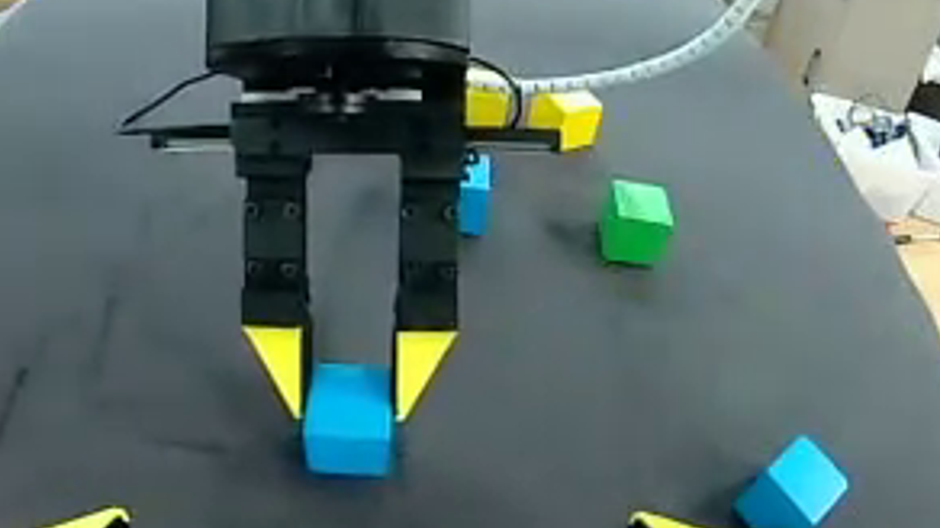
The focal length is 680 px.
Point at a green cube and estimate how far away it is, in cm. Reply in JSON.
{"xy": [642, 214], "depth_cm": 31.4}
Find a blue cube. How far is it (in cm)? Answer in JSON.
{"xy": [349, 423], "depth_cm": 22.9}
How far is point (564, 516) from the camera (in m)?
0.238
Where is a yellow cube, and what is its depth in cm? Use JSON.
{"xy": [577, 114], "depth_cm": 37.7}
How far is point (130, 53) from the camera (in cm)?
45.7
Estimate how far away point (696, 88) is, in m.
0.470
